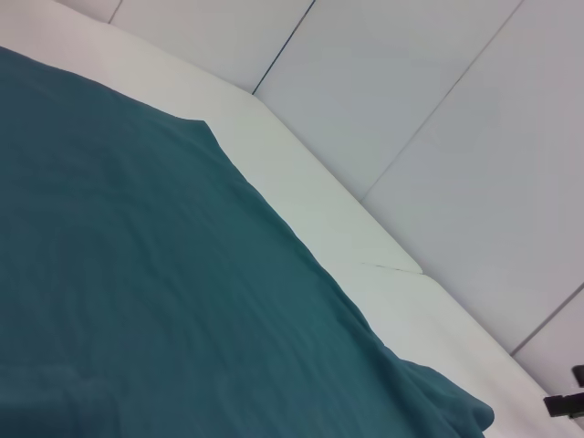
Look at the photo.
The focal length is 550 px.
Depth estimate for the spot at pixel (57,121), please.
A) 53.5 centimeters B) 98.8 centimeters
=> A
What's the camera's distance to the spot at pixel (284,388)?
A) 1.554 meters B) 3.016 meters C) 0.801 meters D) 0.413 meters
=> D
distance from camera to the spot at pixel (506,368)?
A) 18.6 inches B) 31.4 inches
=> B
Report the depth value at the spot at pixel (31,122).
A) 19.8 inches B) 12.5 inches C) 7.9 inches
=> A
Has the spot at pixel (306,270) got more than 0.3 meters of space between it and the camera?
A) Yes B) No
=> A
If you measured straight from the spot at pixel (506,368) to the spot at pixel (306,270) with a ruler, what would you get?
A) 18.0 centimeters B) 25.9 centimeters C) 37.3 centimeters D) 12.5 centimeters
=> C
